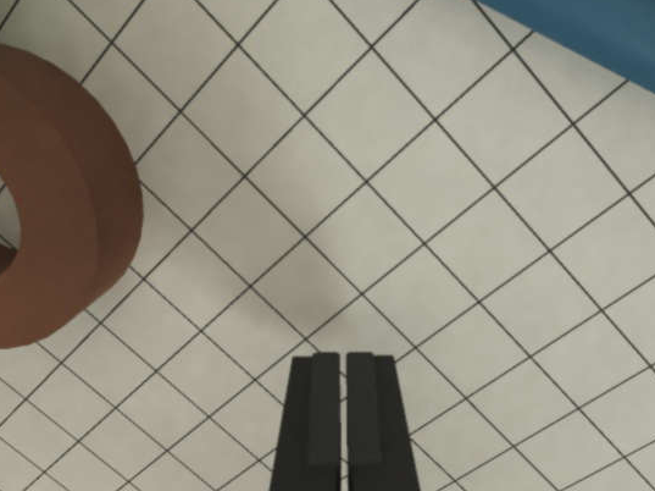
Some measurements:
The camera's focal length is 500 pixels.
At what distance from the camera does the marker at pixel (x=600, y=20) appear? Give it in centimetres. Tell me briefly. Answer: The marker at pixel (x=600, y=20) has a depth from the camera of 7.9 centimetres.
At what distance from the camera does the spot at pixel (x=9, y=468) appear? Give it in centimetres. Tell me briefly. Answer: The spot at pixel (x=9, y=468) has a depth from the camera of 15.4 centimetres.
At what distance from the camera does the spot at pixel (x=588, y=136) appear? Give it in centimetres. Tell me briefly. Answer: The spot at pixel (x=588, y=136) has a depth from the camera of 9.8 centimetres.
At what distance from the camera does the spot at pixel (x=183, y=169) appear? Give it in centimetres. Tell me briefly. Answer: The spot at pixel (x=183, y=169) has a depth from the camera of 11.2 centimetres.
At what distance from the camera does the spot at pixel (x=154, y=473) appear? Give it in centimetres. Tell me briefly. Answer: The spot at pixel (x=154, y=473) has a depth from the camera of 14.7 centimetres.
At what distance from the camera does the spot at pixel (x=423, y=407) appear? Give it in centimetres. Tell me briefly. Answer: The spot at pixel (x=423, y=407) has a depth from the camera of 12.6 centimetres.
